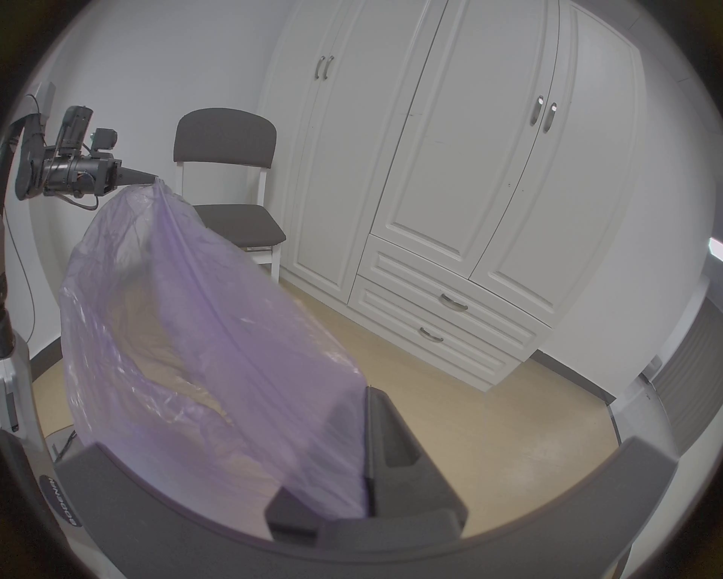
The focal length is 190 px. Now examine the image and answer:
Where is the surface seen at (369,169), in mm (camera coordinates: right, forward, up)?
(29, 629, 428)

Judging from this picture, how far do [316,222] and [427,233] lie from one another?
47.3 centimetres

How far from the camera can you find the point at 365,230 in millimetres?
735

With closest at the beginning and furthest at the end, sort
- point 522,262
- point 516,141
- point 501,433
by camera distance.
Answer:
point 516,141
point 522,262
point 501,433

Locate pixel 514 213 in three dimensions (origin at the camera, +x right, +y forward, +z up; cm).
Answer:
(47.0, 48.4, 23.4)

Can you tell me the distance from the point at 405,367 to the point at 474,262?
51.7cm

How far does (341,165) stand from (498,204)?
56.7 cm

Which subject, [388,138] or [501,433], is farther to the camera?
[501,433]

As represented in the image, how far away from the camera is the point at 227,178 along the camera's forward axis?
0.96 meters

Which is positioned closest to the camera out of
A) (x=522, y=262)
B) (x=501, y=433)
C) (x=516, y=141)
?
(x=516, y=141)

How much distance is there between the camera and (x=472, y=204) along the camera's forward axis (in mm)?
534

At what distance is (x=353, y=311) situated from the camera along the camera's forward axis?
0.94 metres

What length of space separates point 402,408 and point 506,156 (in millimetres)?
904

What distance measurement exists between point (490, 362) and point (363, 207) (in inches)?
32.16

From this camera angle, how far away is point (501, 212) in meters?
0.50

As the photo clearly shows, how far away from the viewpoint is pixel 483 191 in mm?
502

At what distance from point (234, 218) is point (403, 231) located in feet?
1.88

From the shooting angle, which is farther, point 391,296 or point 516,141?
point 391,296

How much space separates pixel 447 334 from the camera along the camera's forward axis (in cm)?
75.1

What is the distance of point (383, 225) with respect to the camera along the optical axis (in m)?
0.69

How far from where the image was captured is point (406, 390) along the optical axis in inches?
28.25

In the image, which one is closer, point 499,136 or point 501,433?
point 499,136

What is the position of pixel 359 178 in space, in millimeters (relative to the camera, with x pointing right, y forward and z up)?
(-8, 657, 410)
